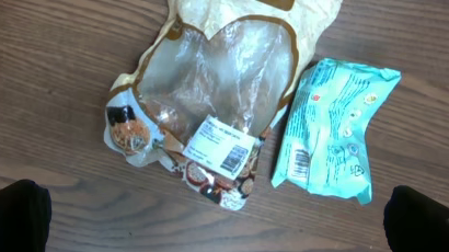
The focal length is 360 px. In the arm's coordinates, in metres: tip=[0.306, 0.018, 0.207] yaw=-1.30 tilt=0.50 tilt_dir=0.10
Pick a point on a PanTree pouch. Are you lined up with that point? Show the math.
PanTree pouch: at (195, 106)
Spot straight below the gripper: (190, 127)
Offset right in the image ~ 0.003 m
Offset up in the image ~ 0.017 m
Image right, in the arm's axes = (cos(yaw), sin(yaw)) = (cos(-1.30), sin(-1.30)) = (0.267, -0.964)
Image up, in the arm's axes = (-sin(yaw), cos(yaw)) = (0.964, 0.267)
Move = offset right * image right + offset up * image up = 0.003 * (0.267, -0.964) + 0.017 * (0.964, 0.267) = (0.017, 0.002) m
New position = tip + move = (0.306, 0.018) + (0.017, 0.002) = (0.323, 0.020) m
Distance to move = sqrt(0.017**2 + 0.002**2) = 0.017 m
Lined up (within 0.02 m)? 0.017 < 0.02, so yes
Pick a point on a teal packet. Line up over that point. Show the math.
Teal packet: at (343, 91)
Spot straight below the gripper: (190, 127)
Offset right in the image ~ 0.123 m
Offset up in the image ~ 0.030 m
Image right, in the arm's axes = (cos(yaw), sin(yaw)) = (cos(-1.30), sin(-1.30)) = (0.267, -0.964)
Image up, in the arm's axes = (-sin(yaw), cos(yaw)) = (0.964, 0.267)
Move = offset right * image right + offset up * image up = 0.123 * (0.267, -0.964) + 0.030 * (0.964, 0.267) = (0.062, -0.111) m
New position = tip + move = (0.306, 0.018) + (0.062, -0.111) = (0.368, -0.093) m
Distance to move = sqrt(0.062**2 + (-0.111)**2) = 0.127 m
Lined up before moving (within 0.02 m)? 0.127 >= 0.02, so no
